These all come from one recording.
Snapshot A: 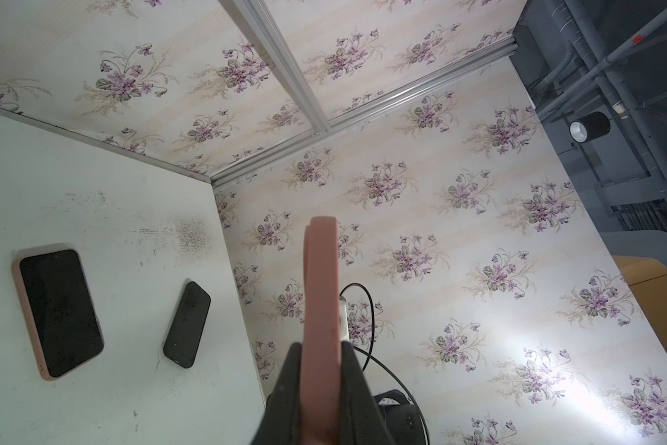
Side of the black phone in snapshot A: left.
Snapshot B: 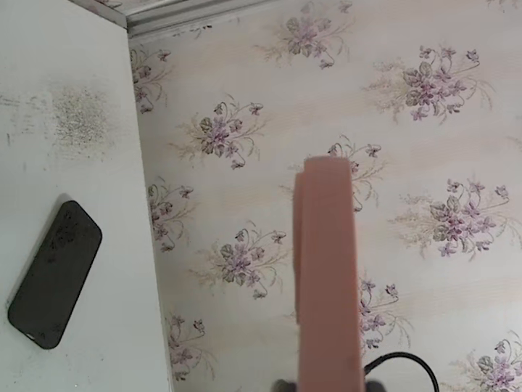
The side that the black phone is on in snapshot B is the left.
